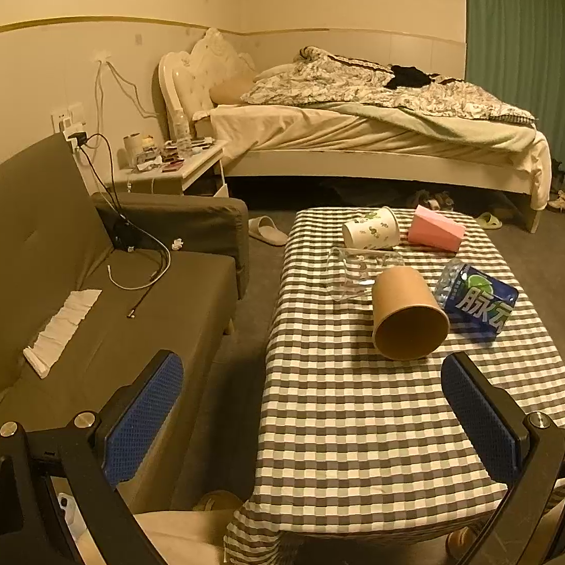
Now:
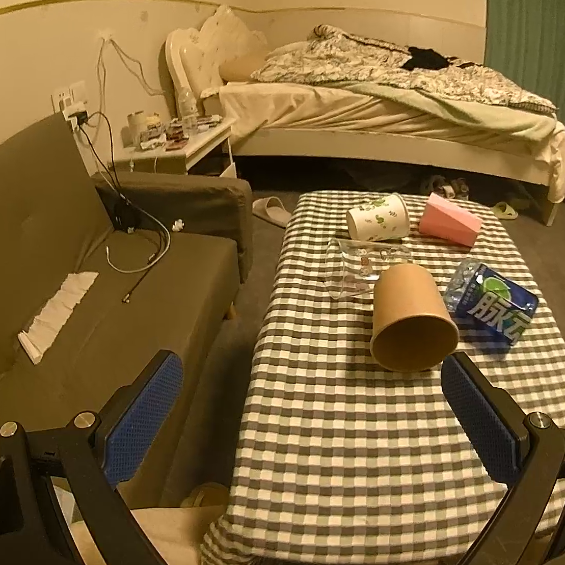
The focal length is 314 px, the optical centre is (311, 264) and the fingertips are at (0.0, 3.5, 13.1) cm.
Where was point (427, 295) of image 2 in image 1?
[419, 290]
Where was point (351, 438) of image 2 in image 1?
[361, 418]
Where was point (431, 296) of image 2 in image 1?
[423, 290]
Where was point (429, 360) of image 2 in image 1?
[425, 349]
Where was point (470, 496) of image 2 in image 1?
[472, 463]
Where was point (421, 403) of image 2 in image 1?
[420, 386]
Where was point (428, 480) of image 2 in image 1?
[433, 451]
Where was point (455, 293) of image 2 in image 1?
[443, 291]
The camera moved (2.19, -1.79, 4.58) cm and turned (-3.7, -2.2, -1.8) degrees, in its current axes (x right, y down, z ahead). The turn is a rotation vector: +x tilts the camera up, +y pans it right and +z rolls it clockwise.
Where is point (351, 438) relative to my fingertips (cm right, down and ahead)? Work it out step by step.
In image 1: (361, 418)
Lens distortion: too large to triangulate
Depth by eye: about 25.3 cm
Right of the camera: about 3.6 cm
Down from the camera: about 15.8 cm
Offset = (right, down, depth) - fingertips = (3.6, 15.8, 25.3) - (0.0, 3.5, 13.1) = (3.6, 12.3, 12.2) cm
Would closing now pinch that exact spot? no
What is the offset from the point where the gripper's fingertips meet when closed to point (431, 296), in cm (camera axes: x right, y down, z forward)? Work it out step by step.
In image 1: (423, 290)
Lens distortion: small
Without the rotation = (423, 290) rotated by (3.7, 2.2, 1.8) degrees = (436, 274)
Shift in y = 274 - 296 = -22 px
Pixels from centre = 274 - 264 = 10 px
Depth = (focal length * move down - pixels from centre * move ahead) / shift = (314 * (-1.79) - 10 * 4.58) / (-22) = (-562.06 - 45.8) / (-22) = -607.86 / (-22) = 27.6 cm
Right of the camera: about 11.2 cm
Down from the camera: about 2.9 cm
Offset = (right, down, depth) - fingertips = (11.2, 2.9, 27.6) - (0.0, 3.5, 13.1) = (11.2, -0.6, 14.5) cm
Would closing now pinch that exact spot? no
